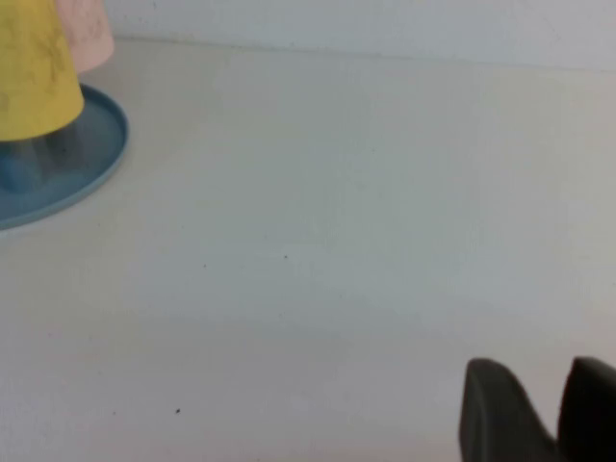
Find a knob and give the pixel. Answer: Not in this picture
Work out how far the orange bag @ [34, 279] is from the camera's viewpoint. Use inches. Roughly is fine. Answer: Not visible
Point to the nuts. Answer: Not in view
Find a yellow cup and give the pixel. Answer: [28, 67]
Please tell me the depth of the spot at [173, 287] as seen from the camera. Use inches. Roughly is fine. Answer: ~12in
